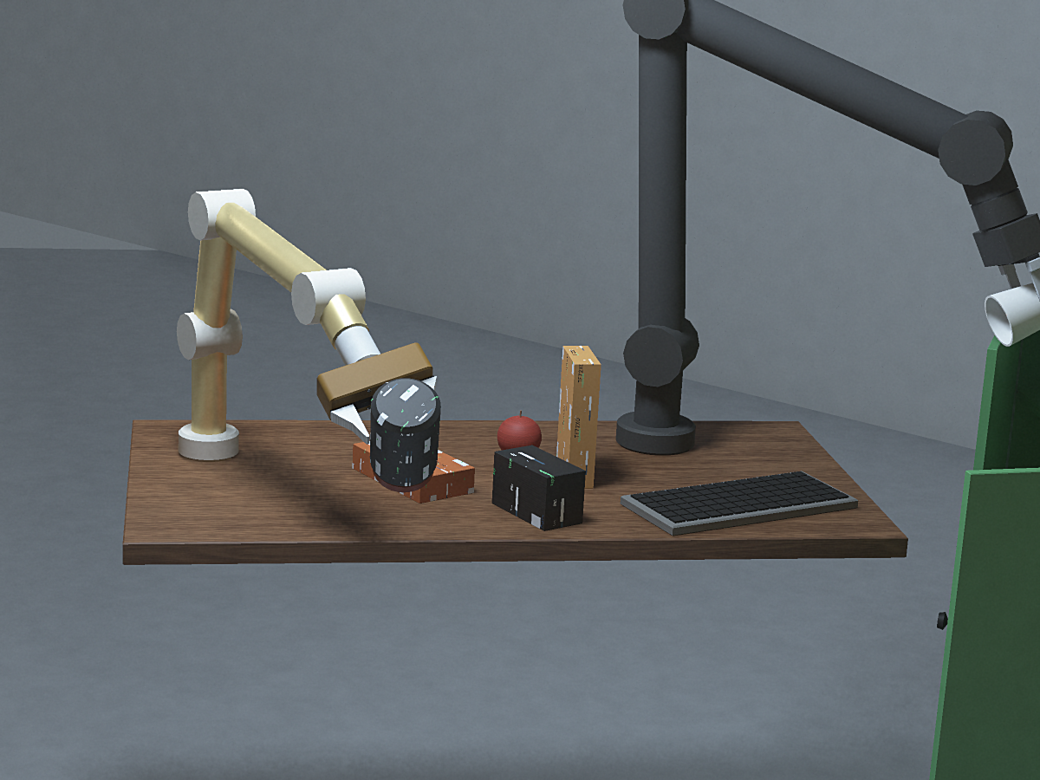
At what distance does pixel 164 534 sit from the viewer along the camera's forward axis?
2.589 metres

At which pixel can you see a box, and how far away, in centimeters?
[579,409], 280.3 centimeters

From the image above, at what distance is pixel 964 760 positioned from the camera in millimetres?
2539

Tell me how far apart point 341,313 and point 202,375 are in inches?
16.19

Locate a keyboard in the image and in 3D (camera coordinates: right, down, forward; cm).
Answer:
(737, 503), at (29.2, 15.2, 276.2)

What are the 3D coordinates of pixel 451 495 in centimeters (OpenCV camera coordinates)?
(-9.2, 14.2, 277.5)

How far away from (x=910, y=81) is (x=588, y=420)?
2869mm

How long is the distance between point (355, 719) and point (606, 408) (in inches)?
82.50

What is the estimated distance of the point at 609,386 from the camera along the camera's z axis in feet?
19.302

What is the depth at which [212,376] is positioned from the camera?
2.849m

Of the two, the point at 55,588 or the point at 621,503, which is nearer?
the point at 621,503

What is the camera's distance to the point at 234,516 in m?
2.665

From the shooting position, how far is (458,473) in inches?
109.12

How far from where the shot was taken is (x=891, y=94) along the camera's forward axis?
109.89 inches

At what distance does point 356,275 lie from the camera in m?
2.551

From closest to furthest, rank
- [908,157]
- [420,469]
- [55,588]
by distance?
[420,469], [55,588], [908,157]

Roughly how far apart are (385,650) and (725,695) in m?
0.668

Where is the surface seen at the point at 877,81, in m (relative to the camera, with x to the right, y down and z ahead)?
(0.486, -0.420, 2.801)
